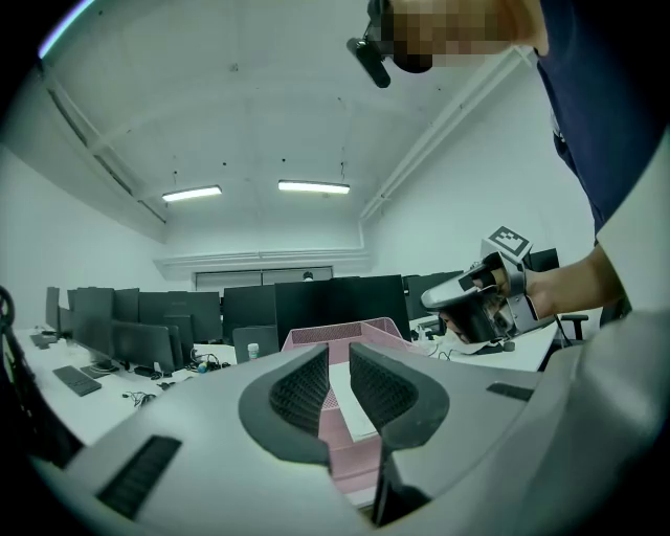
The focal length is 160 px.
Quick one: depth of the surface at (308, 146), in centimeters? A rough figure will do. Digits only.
208
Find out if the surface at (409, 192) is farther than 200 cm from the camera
yes
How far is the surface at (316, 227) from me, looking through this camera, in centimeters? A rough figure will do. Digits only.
351
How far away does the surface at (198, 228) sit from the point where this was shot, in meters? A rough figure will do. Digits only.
2.78
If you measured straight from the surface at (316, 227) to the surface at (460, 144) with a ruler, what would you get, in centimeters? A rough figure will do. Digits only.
301
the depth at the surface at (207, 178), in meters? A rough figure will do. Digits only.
2.15
